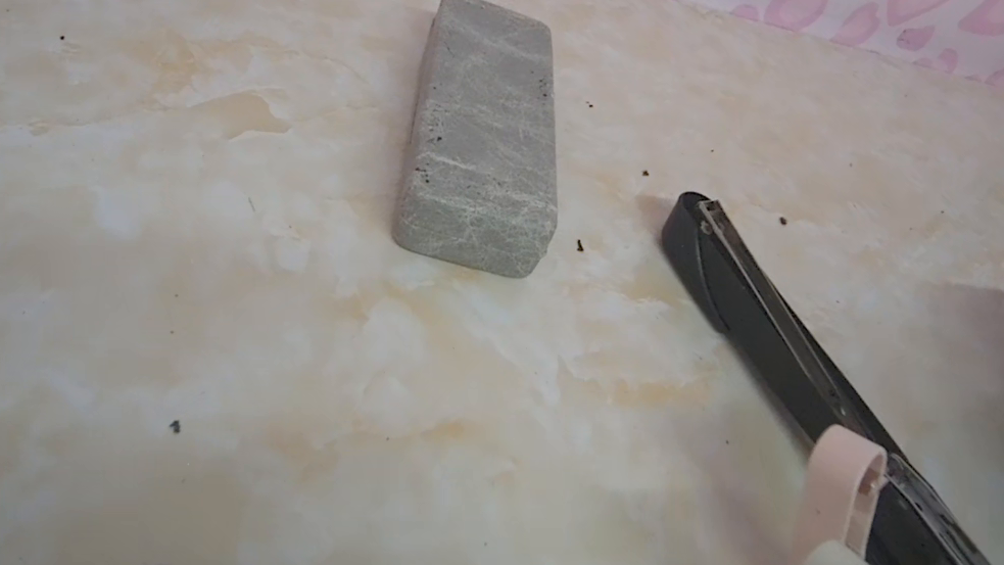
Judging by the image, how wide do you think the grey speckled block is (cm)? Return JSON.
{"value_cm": 6.7}
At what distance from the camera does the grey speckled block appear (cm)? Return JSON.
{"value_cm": 29.0}
